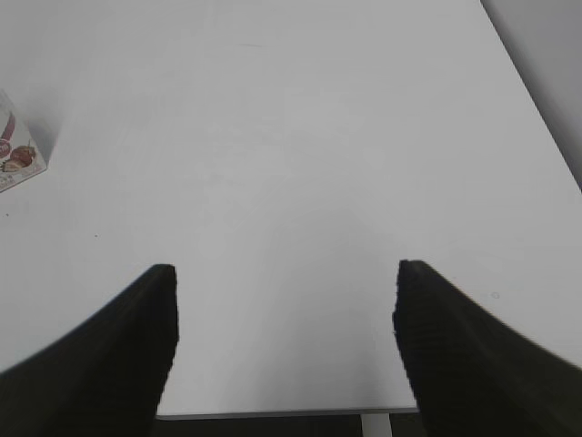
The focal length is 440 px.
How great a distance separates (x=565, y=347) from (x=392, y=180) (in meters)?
0.198

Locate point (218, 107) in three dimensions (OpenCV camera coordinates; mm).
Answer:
(-85, -107, 507)

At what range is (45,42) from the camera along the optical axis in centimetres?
58.1

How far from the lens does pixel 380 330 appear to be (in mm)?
353

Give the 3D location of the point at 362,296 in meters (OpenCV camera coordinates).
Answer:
(0.057, 0.078, 0.370)

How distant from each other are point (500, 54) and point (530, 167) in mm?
189

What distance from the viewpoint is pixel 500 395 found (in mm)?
68

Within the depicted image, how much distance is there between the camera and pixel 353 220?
41.5cm

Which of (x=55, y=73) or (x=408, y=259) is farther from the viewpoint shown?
(x=55, y=73)

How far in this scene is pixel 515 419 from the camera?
6.4cm

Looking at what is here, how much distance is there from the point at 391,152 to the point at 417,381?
37.8cm

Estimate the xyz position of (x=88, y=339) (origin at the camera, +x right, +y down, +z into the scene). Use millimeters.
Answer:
(-37, 25, 82)

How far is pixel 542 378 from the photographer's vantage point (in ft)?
0.227

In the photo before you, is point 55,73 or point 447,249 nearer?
point 447,249

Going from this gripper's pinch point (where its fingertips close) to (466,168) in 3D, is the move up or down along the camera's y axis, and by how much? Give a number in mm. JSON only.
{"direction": "up", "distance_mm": 59}

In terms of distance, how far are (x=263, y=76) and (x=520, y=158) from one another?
0.986ft

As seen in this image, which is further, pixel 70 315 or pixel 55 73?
pixel 55 73

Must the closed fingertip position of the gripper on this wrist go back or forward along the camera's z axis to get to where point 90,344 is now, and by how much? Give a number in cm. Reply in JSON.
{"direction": "back", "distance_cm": 4.1}

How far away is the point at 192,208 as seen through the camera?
42.5cm

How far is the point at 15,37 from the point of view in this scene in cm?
58.7

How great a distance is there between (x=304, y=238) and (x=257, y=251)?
0.043 metres

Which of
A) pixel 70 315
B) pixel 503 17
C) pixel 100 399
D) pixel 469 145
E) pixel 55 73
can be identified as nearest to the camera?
pixel 100 399

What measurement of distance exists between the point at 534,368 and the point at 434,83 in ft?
1.652

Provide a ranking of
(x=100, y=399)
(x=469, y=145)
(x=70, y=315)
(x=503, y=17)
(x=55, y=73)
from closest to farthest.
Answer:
(x=100, y=399)
(x=70, y=315)
(x=469, y=145)
(x=55, y=73)
(x=503, y=17)

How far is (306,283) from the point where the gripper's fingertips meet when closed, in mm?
260

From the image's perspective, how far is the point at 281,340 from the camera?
349 mm

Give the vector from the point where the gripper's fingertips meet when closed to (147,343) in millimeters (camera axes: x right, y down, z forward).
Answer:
(-30, 5, -24)
